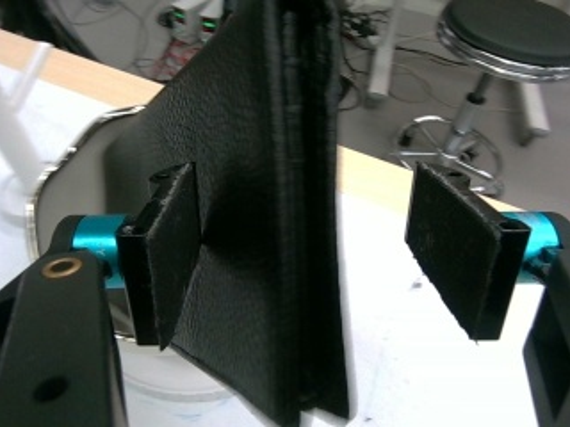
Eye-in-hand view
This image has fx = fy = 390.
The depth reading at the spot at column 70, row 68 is 16.7 in.
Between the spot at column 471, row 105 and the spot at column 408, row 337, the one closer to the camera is the spot at column 408, row 337.
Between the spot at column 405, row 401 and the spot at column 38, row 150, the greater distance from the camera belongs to the spot at column 38, row 150.
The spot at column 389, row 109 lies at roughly 58.0 in from the camera.
